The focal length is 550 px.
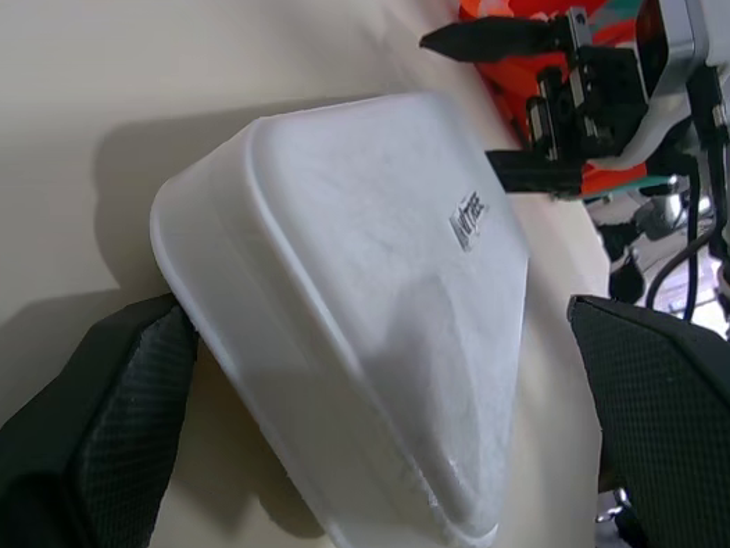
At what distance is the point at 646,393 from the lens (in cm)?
7.8

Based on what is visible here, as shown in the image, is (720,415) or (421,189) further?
(421,189)

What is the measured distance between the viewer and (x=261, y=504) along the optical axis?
10.2 centimetres

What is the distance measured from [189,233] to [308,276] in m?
0.020

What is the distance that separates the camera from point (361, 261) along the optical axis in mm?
90

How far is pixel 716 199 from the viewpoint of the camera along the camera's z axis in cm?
22.4

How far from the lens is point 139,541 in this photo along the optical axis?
7.1 cm

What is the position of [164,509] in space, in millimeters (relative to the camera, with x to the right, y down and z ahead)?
(-33, 39, 89)

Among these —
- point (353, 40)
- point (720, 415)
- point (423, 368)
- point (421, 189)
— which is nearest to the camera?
point (720, 415)

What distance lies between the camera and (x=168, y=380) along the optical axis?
0.263 feet

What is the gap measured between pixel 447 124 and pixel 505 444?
4.51 inches

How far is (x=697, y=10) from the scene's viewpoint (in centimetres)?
20.9

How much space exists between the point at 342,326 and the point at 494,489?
4.1cm

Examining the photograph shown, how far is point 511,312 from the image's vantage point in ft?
0.512

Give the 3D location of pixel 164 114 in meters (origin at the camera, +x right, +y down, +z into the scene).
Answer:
(-0.045, -0.036, 0.121)

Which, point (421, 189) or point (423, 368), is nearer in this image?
point (423, 368)

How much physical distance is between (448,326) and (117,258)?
64 mm

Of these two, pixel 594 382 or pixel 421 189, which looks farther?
pixel 421 189

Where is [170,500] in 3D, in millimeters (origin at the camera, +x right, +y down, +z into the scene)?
(-33, 38, 90)

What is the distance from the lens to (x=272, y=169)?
0.267ft

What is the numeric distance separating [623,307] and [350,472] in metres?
0.052

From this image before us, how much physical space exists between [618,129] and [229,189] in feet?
0.744

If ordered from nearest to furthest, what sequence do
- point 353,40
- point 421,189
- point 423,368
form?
point 423,368 → point 421,189 → point 353,40
